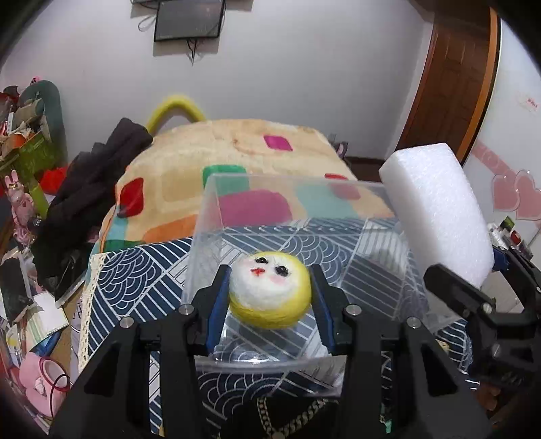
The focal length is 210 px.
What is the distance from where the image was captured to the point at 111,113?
942 millimetres

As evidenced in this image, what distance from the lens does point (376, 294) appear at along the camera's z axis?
0.627ft

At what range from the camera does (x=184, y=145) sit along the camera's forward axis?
494 millimetres

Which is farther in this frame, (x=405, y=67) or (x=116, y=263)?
(x=405, y=67)

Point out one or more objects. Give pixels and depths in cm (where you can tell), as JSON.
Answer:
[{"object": "wooden door", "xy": [453, 78]}, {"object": "clear plastic box", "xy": [216, 199]}, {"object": "beige blanket", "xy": [237, 149], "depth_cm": 56.0}]

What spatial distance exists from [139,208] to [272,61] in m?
1.27

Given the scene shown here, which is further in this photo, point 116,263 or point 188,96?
point 188,96

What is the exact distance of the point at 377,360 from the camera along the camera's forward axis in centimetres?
4.8

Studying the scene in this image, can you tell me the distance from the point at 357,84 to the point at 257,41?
90.5 centimetres

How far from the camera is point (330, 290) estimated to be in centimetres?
9.2

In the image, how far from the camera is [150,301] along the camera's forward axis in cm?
16.2

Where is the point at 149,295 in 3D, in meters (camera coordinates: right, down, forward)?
(-0.118, 0.075, 0.165)

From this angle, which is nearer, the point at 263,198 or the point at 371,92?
the point at 263,198

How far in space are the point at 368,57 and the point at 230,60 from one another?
1118 mm

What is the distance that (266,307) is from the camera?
0.306ft

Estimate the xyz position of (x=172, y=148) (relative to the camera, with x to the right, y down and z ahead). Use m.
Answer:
(-0.259, -0.182, 0.478)

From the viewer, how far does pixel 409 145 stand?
1701mm

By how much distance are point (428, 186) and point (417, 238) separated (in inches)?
1.29
